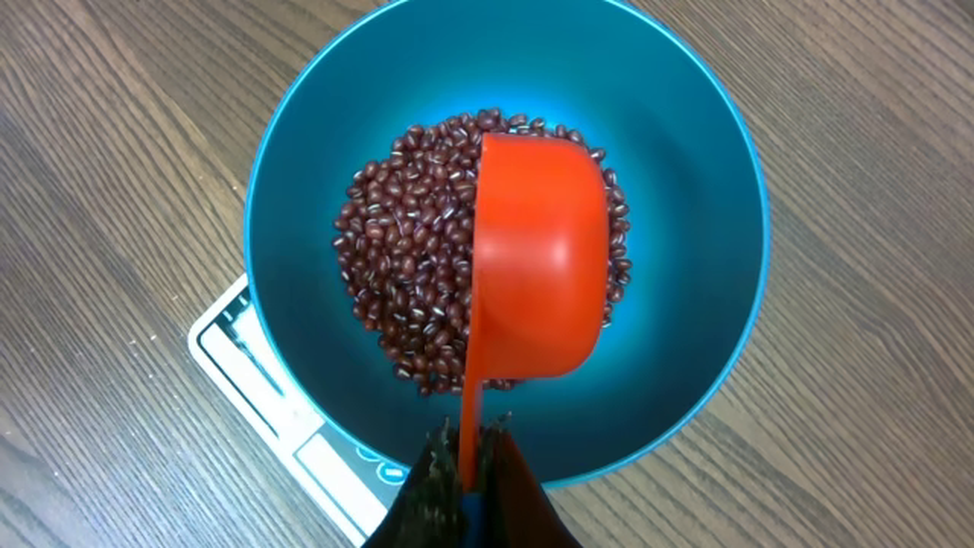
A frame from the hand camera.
* **sideways move to the bowl at 576,61:** 34 millimeters right
* **left or right from the gripper to the scale at 350,480:** left
* **the scale at 350,480 depth along approach from the gripper tips:** 95 millimeters
